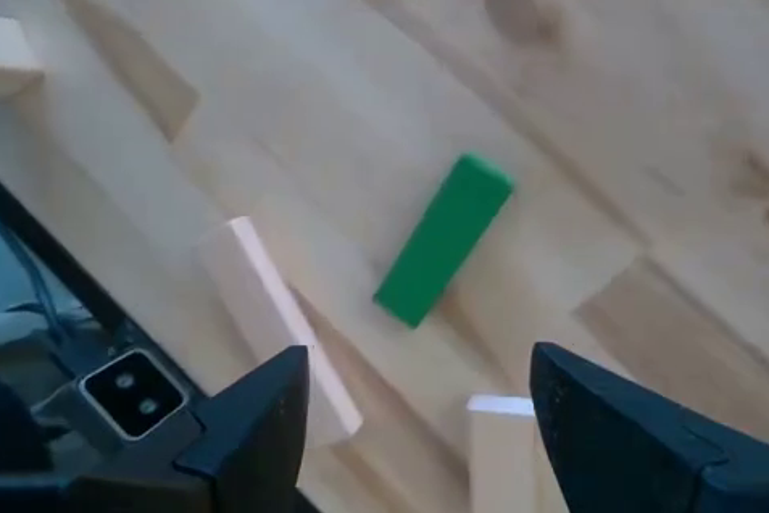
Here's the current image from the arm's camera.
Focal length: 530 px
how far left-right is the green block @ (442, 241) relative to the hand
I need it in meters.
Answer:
Right 0.017 meters
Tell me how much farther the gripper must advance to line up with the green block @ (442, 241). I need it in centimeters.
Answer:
11.1 centimeters
